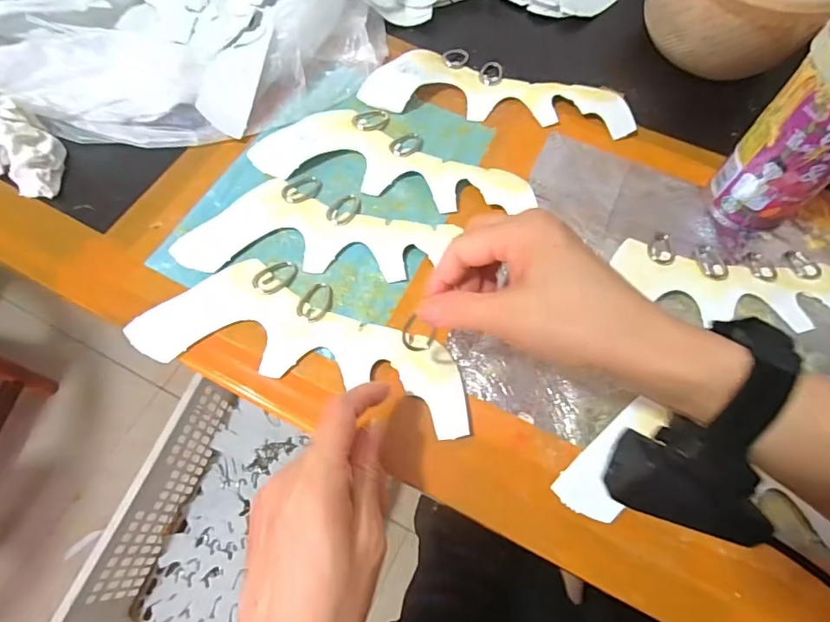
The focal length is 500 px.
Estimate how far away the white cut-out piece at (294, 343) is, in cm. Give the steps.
Opposite edges: (124, 330), (470, 427)
Real size ≈ 24.1 cm
Size in pixels = √((470 − 124)² + (427 − 330)²) = 359 px
Depth = focal length × real size ÷ size in pixels = 500 × 24.1 ÷ 359 = 33.6 cm
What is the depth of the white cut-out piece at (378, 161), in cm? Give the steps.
Opposite edges: (254, 144), (536, 206)
Real size ≈ 23.4 cm
Size in pixels = √((536 − 254)² + (206 − 144)²) = 289 px
Depth = focal length × real size ÷ size in pixels = 500 × 23.4 ÷ 289 = 40.5 cm
